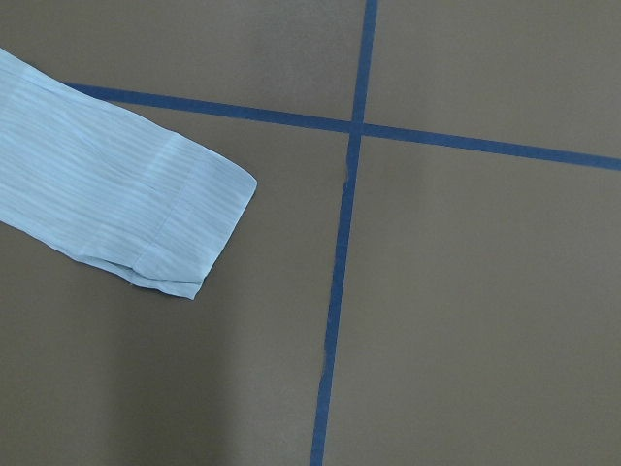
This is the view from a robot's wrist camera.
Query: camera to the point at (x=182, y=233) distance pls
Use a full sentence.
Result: In camera coordinates, the point at (x=182, y=233) has a depth of 355 millimetres.
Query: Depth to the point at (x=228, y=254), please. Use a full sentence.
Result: In this image, the depth of the point at (x=228, y=254) is roughly 360 millimetres.
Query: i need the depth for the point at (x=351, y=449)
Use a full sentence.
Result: The picture puts the point at (x=351, y=449) at a depth of 362 millimetres.
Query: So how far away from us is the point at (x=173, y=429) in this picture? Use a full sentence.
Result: The picture puts the point at (x=173, y=429) at a depth of 352 millimetres.
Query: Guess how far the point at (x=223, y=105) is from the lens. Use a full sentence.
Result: From the viewpoint of this photo, the point at (x=223, y=105) is 363 millimetres away.
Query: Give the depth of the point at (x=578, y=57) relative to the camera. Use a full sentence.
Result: In camera coordinates, the point at (x=578, y=57) has a depth of 385 millimetres.
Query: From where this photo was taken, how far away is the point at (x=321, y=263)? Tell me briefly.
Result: The point at (x=321, y=263) is at a depth of 364 millimetres.
